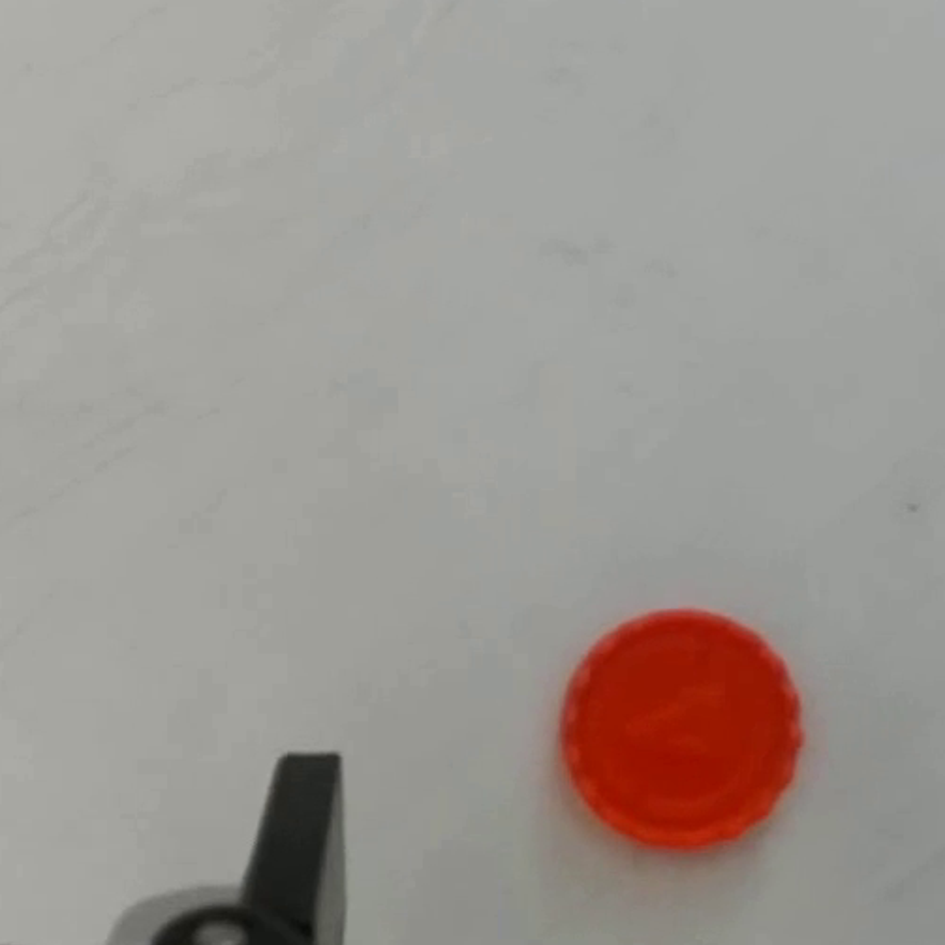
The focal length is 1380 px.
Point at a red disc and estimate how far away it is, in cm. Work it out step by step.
Location: (684, 729)
Opposite edges: (567, 691), (794, 767)
Size in pixels = sqrt((794 - 567)^2 + (767 - 691)^2) = 239 px
True size ≈ 3.2 cm
Distance from the camera = focal length * true size / size in pixels = 1380 * 3.2 / 239 = 18.5 cm
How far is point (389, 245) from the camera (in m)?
0.180
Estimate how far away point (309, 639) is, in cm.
18.3
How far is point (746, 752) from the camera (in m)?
0.184
